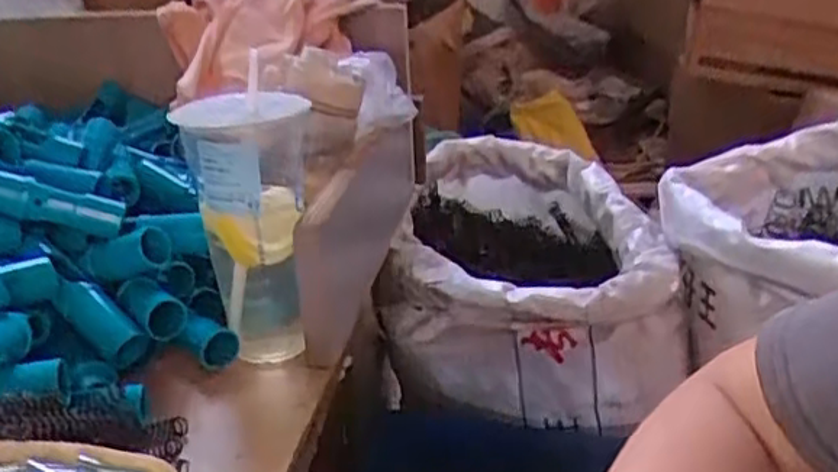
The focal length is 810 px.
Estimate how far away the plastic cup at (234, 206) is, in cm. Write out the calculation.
Edge pixels: (224, 93), (300, 353)
Real size ≈ 18.7 cm
Apparent size = sqrt((300 - 224)^2 + (353 - 93)^2) = 271 px
Distance from the camera = focal length * real size / apparent size = 810 * 18.7 / 271 = 55.9 cm
